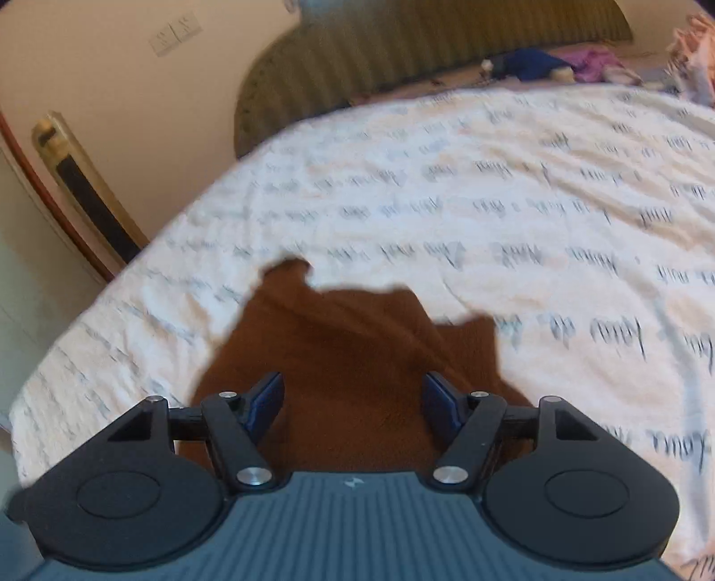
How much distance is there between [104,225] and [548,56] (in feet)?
4.464

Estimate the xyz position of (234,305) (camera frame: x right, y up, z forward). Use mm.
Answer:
(-111, -6, 306)

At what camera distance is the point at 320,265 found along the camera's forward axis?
1.005ft

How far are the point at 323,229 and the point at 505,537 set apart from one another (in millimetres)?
331

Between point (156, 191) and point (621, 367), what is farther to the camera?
point (156, 191)

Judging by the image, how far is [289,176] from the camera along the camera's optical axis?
0.472 meters

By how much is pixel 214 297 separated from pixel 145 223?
0.903 m

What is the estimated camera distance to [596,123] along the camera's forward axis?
27.7 cm

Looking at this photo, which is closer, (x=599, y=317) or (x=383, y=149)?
(x=599, y=317)

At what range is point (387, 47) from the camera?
2.777ft

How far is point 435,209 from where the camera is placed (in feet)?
0.971

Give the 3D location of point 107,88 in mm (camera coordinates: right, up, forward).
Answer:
(-790, 683, 691)

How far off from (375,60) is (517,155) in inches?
33.29

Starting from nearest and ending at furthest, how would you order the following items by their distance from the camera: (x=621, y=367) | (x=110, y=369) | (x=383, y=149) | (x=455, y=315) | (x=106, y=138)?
(x=621, y=367) < (x=455, y=315) < (x=110, y=369) < (x=383, y=149) < (x=106, y=138)

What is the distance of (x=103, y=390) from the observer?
297 millimetres

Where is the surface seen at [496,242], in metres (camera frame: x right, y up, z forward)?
(0.112, 0.044, 0.238)

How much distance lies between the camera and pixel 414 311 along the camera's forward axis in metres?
0.203

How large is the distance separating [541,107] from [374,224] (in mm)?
295

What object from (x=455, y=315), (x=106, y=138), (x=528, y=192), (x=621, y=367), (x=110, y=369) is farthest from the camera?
(x=106, y=138)

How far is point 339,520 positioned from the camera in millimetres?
47

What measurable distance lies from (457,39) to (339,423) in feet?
4.143

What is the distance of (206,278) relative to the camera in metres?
0.361
